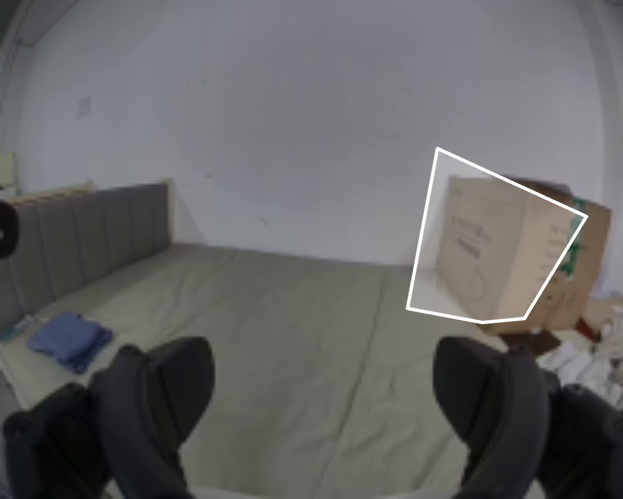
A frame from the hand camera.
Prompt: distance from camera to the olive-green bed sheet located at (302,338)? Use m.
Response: 0.626 m.

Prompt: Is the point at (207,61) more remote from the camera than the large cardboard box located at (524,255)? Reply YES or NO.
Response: YES

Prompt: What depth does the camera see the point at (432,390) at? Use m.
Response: Somewhere near 0.440 m.

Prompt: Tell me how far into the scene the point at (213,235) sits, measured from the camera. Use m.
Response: It's about 1.301 m away.

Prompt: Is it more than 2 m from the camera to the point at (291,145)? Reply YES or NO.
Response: NO

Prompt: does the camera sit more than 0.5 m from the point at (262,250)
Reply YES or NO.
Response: YES

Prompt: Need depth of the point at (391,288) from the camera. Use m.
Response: 0.939 m, roughly.

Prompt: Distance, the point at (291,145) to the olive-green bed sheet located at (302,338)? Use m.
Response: Roughly 0.886 m.

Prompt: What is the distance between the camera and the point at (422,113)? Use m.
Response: Around 0.957 m.

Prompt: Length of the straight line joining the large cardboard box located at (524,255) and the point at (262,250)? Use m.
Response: 1.173 m or so.

